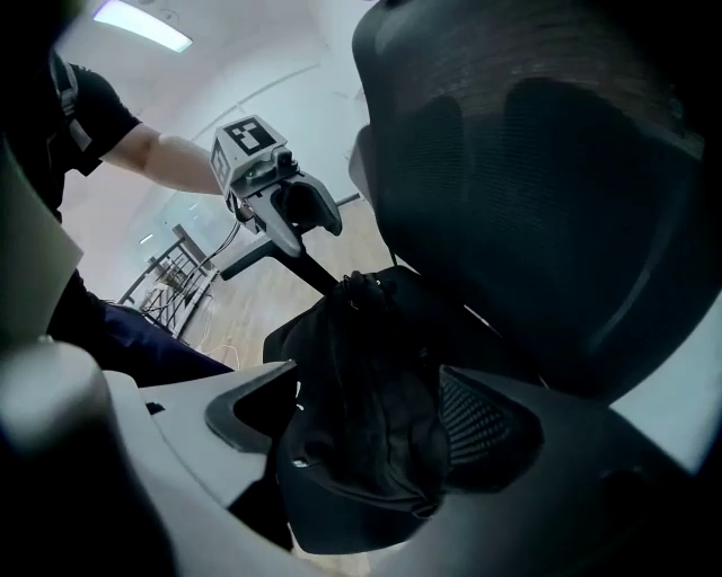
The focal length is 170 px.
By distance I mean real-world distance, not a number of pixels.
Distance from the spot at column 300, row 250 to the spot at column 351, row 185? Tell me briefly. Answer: roughly 8.6 feet
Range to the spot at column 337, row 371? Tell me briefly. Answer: Around 0.8 feet.
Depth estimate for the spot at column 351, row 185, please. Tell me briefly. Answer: 7.7 feet or so.
